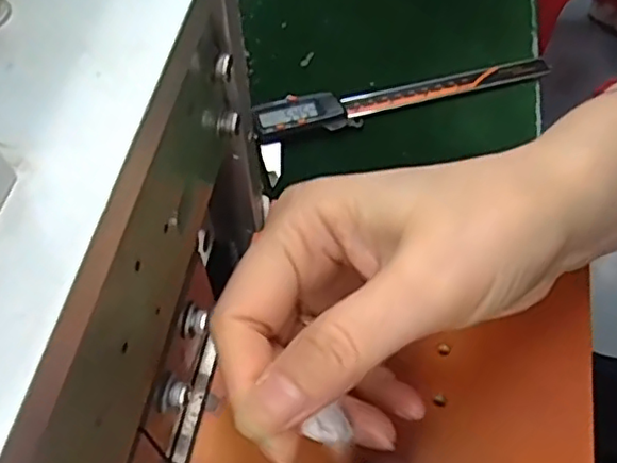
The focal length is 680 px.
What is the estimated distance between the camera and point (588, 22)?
161.6 centimetres

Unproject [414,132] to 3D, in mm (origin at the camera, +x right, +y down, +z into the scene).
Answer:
(72, -67, 457)

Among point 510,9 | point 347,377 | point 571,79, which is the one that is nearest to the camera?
point 347,377

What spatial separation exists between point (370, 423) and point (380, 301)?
1.79 inches

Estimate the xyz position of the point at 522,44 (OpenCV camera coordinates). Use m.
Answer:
(0.161, -0.141, 0.504)

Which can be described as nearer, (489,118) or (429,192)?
(429,192)

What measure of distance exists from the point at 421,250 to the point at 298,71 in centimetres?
34.5

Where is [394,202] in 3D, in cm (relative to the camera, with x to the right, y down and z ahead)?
(2.3, -0.8, 18.3)

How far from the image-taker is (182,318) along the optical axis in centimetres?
22.8

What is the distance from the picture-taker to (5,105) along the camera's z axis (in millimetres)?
146

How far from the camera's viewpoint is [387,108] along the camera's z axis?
0.463 m

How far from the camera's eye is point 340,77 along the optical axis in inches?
19.14

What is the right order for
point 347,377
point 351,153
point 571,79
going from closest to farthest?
point 347,377, point 351,153, point 571,79

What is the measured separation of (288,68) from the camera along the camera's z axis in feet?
1.628

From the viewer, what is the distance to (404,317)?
16.6cm

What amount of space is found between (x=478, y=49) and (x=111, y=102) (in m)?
0.405

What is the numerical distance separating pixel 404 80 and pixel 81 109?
37.0 centimetres

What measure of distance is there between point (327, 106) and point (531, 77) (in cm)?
15.3

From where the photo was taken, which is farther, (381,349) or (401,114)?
(401,114)

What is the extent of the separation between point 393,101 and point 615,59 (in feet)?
4.653

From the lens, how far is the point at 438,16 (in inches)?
20.44

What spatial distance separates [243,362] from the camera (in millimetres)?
181

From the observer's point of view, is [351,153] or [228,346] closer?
[228,346]
